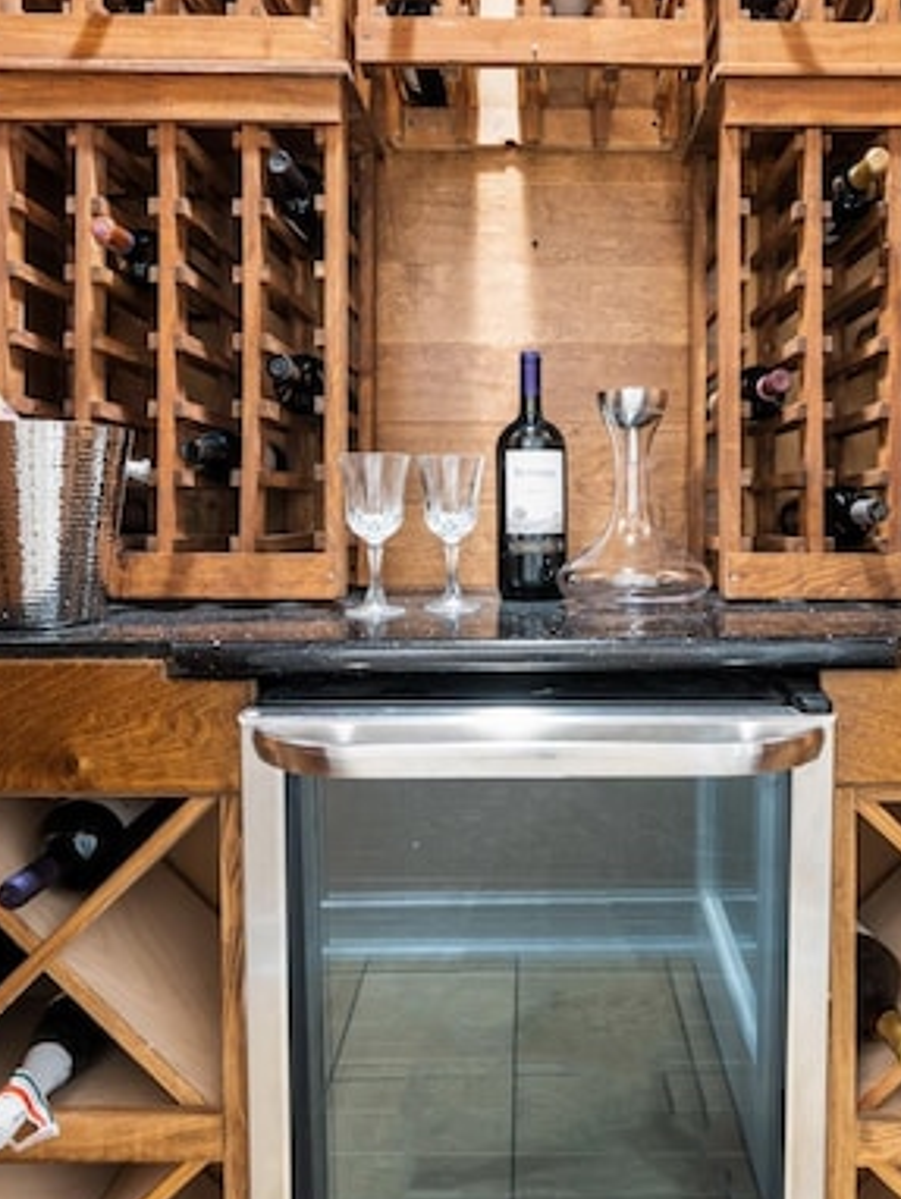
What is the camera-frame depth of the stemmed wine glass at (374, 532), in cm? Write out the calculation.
Opposite edges: (374, 451), (374, 622)
True size parallel to the image plane: about 19.0 cm
Size in the image = 622 - 451 = 171 px
Focal length: about 1050 px
Distance = focal length * true size / size in the image = 1050 * 19.0 / 171 = 116.7 cm
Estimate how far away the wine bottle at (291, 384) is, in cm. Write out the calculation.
Opposite edges: (296, 353), (296, 413)
True size parallel to the image plane: about 7.4 cm
Size in the image = 413 - 353 = 60 px
Distance = focal length * true size / size in the image = 1050 * 7.4 / 60 = 129.5 cm
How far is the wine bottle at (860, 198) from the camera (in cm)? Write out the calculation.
Opposite edges: (891, 159), (825, 225)
True size parallel to the image plane: about 11.4 cm
Size in the image = sqrt((891 - 825)^2 + (225 - 159)^2) = 93 px
Distance = focal length * true size / size in the image = 1050 * 11.4 / 93 = 128.7 cm
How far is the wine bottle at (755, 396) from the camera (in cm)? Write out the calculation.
Opposite edges: (707, 383), (795, 386)
True size parallel to the image plane: about 11.0 cm
Size in the image = sqrt((795 - 707)^2 + (386 - 383)^2) = 88 px
Distance = focal length * true size / size in the image = 1050 * 11.0 / 88 = 131.2 cm
